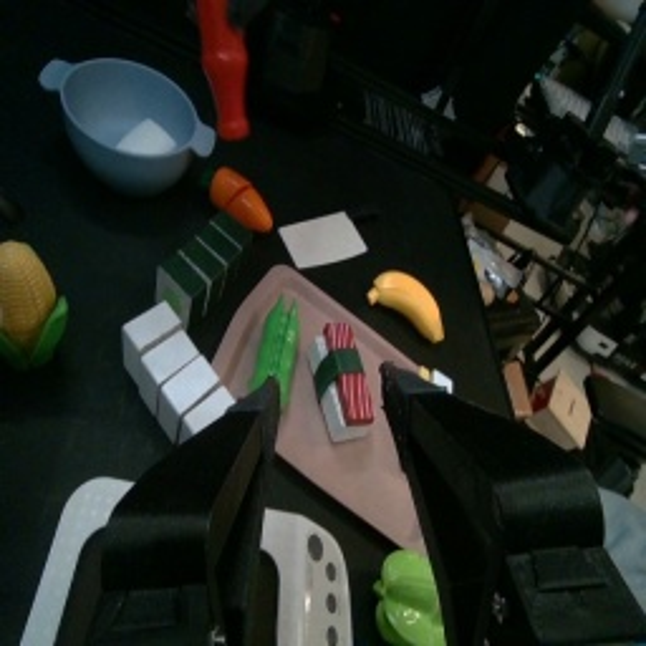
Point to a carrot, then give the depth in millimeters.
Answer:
[240, 198], 410 millimeters

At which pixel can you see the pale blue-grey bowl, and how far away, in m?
(127, 114), 0.427 m

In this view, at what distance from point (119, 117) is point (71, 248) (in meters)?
0.148

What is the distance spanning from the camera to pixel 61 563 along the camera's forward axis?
21.5 centimetres

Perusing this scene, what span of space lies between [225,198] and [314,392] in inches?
7.11

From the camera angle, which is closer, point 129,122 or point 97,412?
point 97,412

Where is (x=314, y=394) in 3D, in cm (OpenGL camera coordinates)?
(-0.9, -4.6, -35.1)

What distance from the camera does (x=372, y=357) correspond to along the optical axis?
406 mm

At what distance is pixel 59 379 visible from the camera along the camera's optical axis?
0.918ft

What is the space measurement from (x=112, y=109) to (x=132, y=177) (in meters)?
0.104

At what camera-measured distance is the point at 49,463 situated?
0.828ft

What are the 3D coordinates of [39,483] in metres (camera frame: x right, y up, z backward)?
(-0.179, -0.074, -0.245)

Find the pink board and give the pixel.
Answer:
(341, 399)

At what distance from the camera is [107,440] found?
0.272 m

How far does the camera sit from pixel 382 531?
1.032 ft

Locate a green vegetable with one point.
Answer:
(273, 346)

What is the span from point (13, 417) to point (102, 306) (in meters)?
0.088

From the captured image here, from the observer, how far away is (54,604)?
0.206 meters

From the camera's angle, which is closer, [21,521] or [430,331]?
[21,521]

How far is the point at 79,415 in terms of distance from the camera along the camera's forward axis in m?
0.274
